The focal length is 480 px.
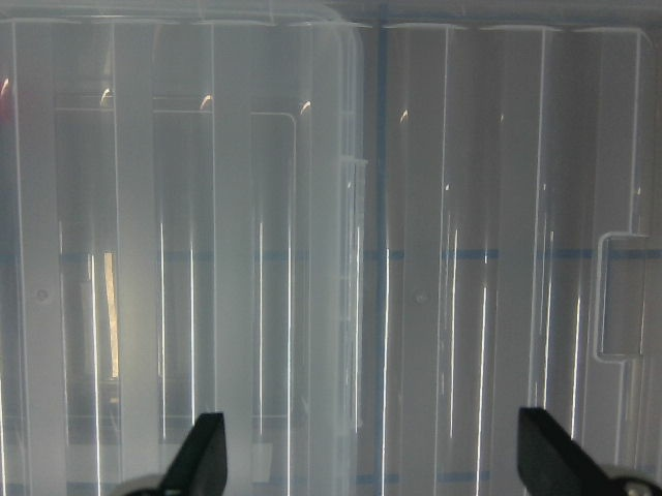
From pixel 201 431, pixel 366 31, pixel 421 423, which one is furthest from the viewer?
pixel 421 423

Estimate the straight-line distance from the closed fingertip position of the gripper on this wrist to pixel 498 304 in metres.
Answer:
0.380

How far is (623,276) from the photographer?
0.509 meters

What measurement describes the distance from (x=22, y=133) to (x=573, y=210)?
1.816ft

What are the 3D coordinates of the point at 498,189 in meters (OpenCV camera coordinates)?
(0.170, -0.060, 0.495)

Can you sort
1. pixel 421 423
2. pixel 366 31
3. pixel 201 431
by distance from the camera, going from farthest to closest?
pixel 421 423 > pixel 366 31 > pixel 201 431

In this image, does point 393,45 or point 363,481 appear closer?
point 393,45

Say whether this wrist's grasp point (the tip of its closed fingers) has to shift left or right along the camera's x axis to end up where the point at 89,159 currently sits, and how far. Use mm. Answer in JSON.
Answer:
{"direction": "left", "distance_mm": 246}

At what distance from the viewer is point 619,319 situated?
0.512m

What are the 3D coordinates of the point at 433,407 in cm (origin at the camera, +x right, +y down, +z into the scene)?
(10.6, 16.9, 50.9)

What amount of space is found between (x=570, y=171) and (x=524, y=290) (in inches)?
5.23

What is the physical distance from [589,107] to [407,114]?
0.190 m

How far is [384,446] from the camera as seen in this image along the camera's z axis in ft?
1.668

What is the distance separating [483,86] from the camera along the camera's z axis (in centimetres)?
48.6

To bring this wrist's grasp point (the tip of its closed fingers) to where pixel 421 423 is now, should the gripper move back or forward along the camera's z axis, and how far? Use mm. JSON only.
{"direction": "forward", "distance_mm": 349}

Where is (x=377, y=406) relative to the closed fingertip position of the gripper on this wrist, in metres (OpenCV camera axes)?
(0.034, 0.109, 0.345)

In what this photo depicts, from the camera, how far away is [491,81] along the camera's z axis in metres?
0.486

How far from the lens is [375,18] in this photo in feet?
1.555

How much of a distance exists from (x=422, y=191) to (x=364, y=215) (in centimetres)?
6.4

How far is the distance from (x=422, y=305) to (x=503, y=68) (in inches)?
10.00

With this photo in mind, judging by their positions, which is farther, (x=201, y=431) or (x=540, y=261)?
(x=540, y=261)

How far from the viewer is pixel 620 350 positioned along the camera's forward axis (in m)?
0.515

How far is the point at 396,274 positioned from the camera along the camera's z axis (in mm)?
496

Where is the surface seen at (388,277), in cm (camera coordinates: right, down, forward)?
(5.7, 3.0, 49.5)

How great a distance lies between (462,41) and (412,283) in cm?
24.9

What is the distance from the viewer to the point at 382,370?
1.648ft
